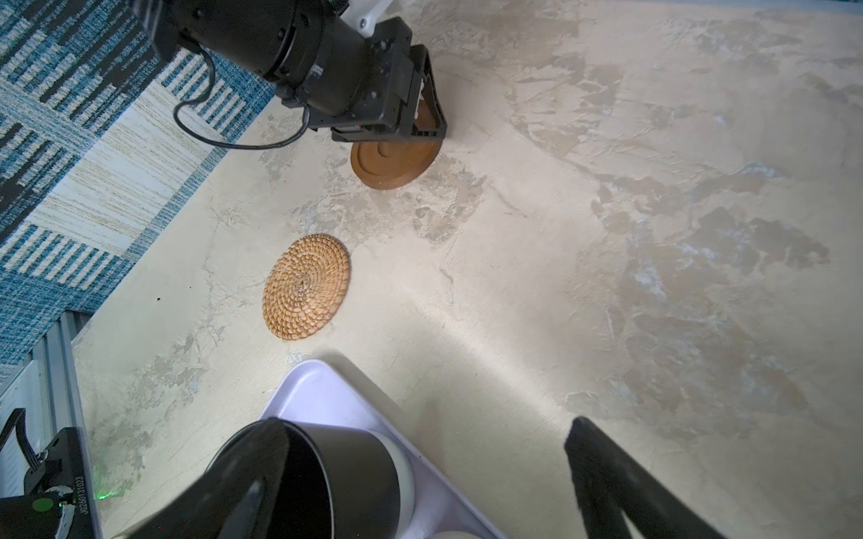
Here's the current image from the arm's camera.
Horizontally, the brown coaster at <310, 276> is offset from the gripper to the left.
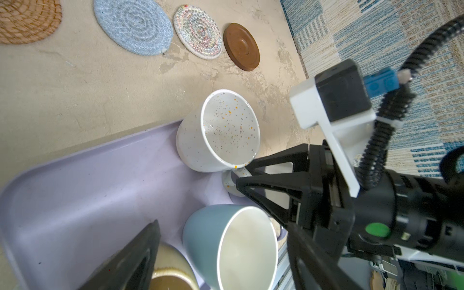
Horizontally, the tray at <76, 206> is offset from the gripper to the left.
